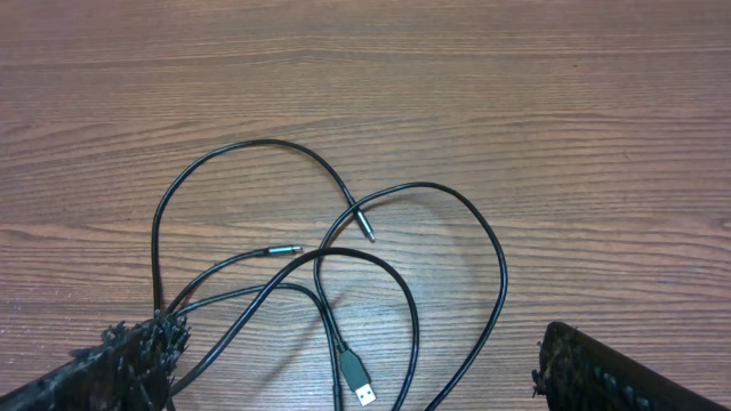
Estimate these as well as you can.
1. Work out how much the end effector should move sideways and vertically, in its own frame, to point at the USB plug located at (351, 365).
Left: 1.0 cm and down: 16.1 cm
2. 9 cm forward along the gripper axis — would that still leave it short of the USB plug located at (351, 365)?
Yes
